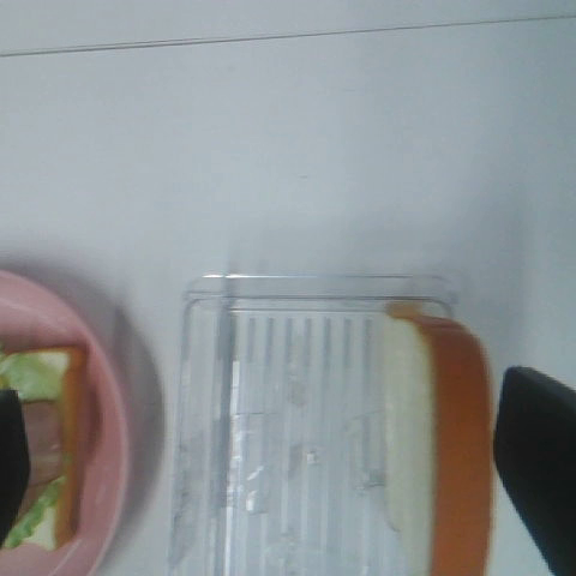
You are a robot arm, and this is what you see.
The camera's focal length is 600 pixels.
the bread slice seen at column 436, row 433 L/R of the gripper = Right.
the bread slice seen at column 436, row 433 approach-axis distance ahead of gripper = 6.4 cm.
